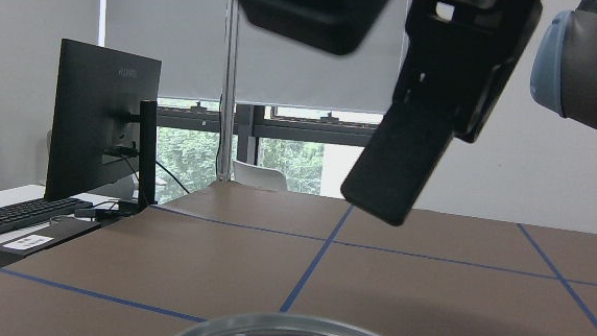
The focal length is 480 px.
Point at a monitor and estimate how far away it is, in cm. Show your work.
Location: (106, 86)
Edge pixels: (100, 186), (111, 49)
Span in the image = sqrt((111 - 100)**2 + (186 - 49)**2) = 137 px
Physical span ~ 31.2 cm
Depth = focal length * physical span / span in the image = 480 * 31.2 / 137 = 109.3 cm
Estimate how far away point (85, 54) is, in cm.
98.3
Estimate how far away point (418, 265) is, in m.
0.83
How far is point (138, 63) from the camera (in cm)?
123.0
